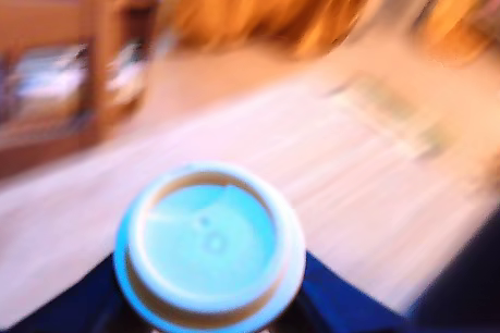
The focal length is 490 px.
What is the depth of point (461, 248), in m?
0.214
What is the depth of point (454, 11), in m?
2.252
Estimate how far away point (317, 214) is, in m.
0.297
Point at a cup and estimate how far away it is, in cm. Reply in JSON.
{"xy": [210, 253], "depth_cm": 9.0}
